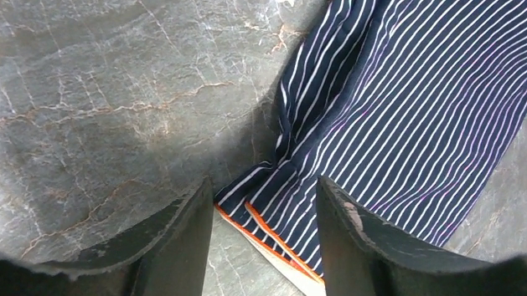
(1) How far is the striped fabric at column 420, row 68 beyond where the jaws currently end, along the gripper axis (cm)? Just the number.
Solution: 8.5
(2) hand lined up w/ the striped fabric at column 420, row 68 to within 4 centimetres?
Solution: Nope.
